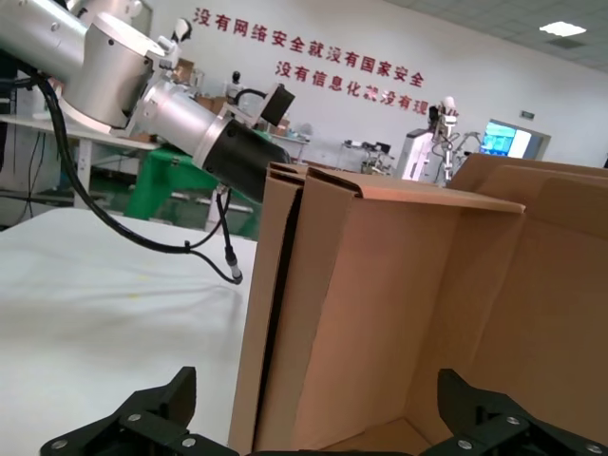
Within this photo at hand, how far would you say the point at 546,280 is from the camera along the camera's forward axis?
0.26 m

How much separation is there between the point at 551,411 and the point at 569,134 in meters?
6.47

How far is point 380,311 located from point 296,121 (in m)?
4.82

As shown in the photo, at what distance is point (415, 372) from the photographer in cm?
33.5

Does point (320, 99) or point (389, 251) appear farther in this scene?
point (320, 99)

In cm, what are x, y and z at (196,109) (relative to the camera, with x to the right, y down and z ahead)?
(-12.6, -13.8, 42.7)

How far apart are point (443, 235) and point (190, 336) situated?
0.34m

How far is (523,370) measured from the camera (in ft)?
0.86

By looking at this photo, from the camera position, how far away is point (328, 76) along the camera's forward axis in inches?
188.09

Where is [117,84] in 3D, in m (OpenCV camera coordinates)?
(-0.203, -0.157, 0.396)

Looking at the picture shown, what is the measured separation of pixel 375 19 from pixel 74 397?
208.47 inches

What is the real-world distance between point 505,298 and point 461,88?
555.0 centimetres

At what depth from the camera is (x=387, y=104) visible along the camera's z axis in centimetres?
499.1

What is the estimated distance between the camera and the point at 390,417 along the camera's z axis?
1.093ft

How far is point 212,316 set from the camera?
0.54 metres

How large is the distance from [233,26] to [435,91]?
2.76m

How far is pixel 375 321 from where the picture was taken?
29.6cm

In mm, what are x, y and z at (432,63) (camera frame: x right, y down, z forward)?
(1691, -2224, 4933)

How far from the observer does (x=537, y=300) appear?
10.26 inches

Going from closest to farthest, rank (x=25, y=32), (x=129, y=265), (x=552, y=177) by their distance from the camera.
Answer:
1. (x=552, y=177)
2. (x=25, y=32)
3. (x=129, y=265)

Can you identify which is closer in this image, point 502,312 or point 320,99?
point 502,312

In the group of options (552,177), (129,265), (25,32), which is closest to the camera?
(552,177)

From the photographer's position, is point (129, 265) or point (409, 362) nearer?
point (409, 362)
